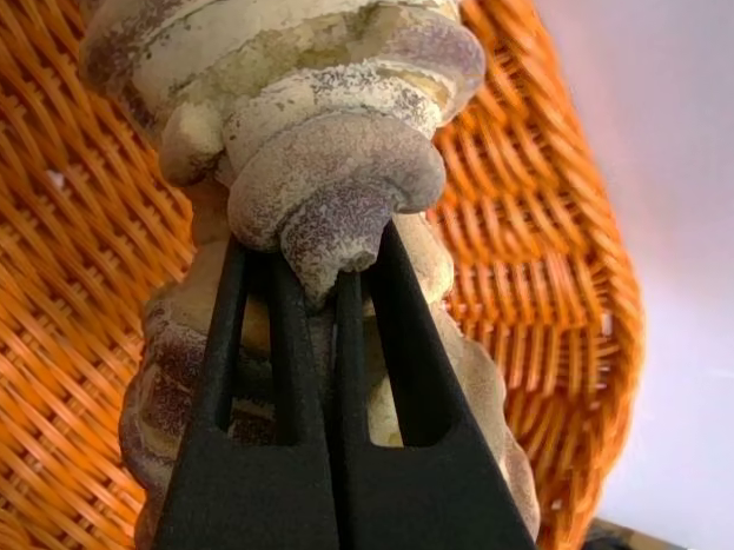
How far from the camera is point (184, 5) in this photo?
0.096 metres

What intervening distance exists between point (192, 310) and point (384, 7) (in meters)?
0.048

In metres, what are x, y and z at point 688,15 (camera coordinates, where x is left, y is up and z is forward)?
(-0.075, 0.062, 0.195)

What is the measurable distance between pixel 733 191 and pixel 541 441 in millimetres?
88

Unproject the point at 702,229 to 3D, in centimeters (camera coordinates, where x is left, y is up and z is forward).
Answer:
(-9.8, 1.4, 24.6)

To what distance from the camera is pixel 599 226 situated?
0.226 m

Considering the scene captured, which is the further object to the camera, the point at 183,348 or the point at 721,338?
the point at 721,338

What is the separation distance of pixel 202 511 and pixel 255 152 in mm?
49

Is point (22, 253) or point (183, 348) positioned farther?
point (22, 253)

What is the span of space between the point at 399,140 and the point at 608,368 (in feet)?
0.562

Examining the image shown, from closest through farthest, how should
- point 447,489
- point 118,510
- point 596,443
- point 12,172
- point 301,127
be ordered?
1. point 447,489
2. point 301,127
3. point 12,172
4. point 118,510
5. point 596,443

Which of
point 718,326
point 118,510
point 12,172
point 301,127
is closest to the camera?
point 301,127

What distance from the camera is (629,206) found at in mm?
250

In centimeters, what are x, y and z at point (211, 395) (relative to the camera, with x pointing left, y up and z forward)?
(1.6, -1.2, 7.9)

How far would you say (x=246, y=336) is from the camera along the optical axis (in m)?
0.098

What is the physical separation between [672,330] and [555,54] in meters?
0.120

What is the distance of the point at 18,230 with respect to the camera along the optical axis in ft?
0.552

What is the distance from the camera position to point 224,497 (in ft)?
0.226

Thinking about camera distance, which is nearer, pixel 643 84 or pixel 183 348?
pixel 183 348

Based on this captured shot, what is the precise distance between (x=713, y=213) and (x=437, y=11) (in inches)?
6.41

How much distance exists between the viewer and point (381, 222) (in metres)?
0.099

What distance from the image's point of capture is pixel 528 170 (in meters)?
0.216

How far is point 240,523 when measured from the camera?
6.7 cm
